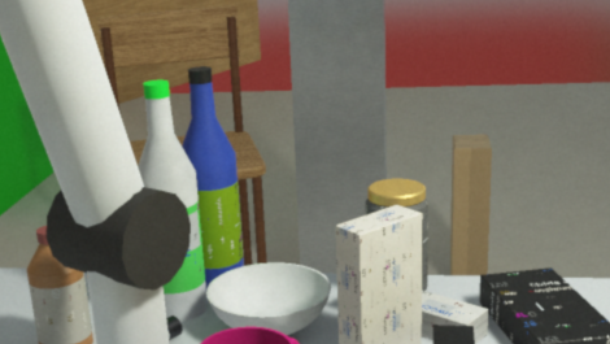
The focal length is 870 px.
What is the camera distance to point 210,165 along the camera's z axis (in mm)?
1101

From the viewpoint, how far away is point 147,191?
32.49 inches

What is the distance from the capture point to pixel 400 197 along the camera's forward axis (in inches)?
42.45

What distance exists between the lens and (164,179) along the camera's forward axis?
40.61 inches

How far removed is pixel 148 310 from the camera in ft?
2.817

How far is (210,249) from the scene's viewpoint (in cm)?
113.6

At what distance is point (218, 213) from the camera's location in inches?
44.21
